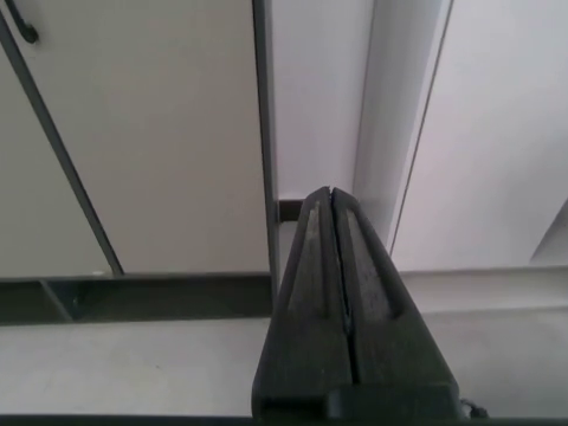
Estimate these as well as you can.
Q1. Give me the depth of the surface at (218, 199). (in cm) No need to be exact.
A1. 49 centimeters.

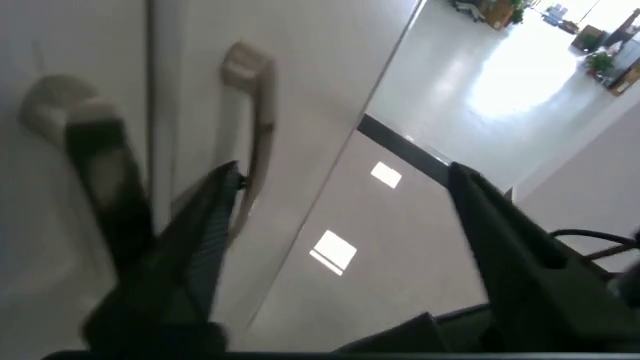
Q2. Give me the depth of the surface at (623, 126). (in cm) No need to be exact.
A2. 111 centimeters.

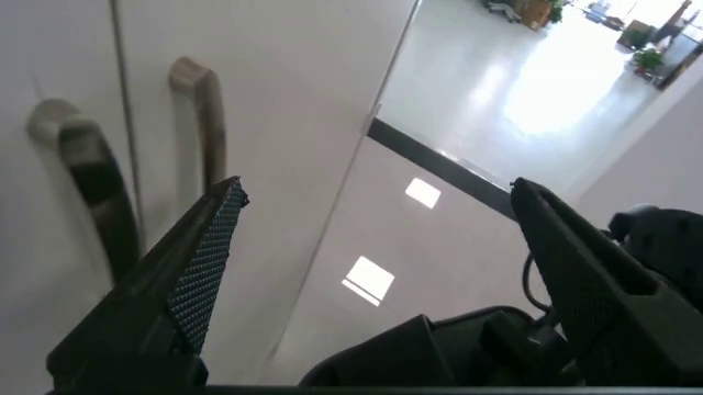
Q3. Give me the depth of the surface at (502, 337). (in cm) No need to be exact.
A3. 28 centimeters.

